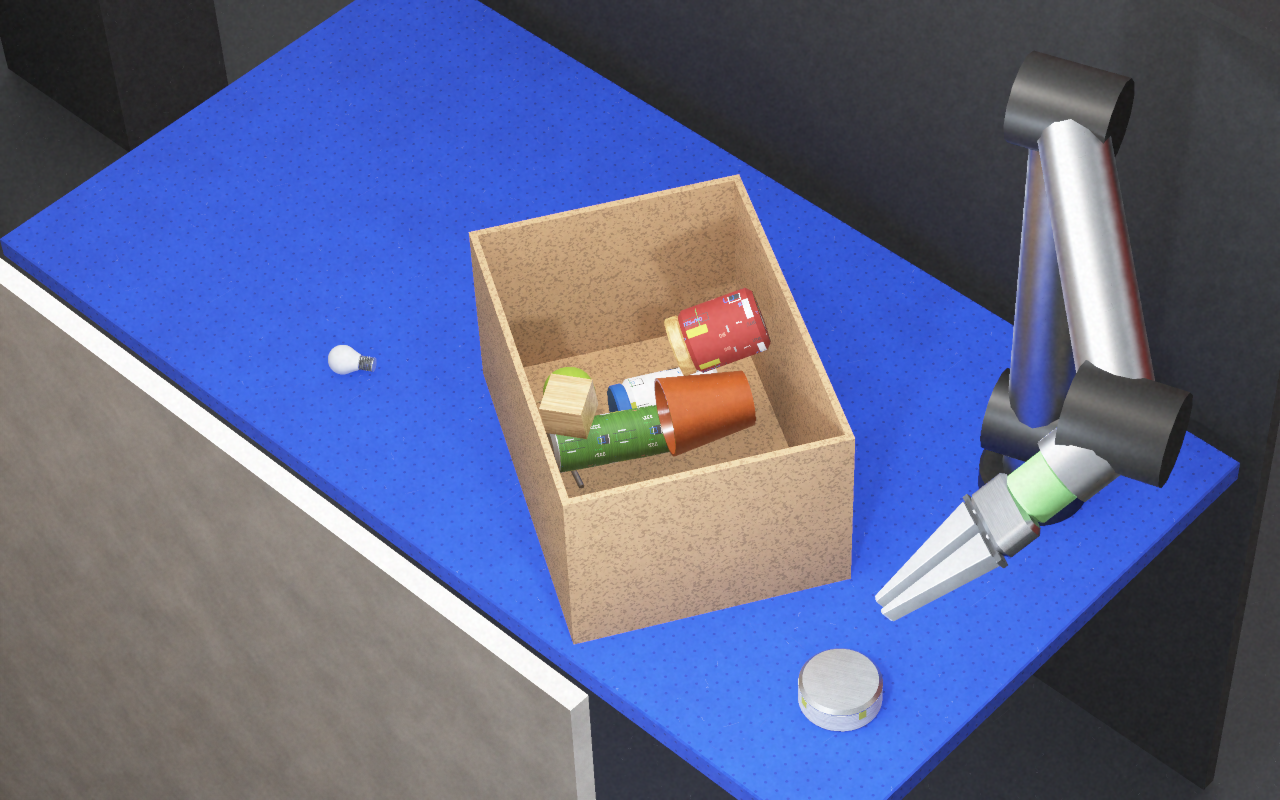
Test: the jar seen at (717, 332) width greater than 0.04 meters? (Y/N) Y
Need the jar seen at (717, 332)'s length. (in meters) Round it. 0.1
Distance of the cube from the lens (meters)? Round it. 3.2
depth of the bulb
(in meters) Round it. 3.4
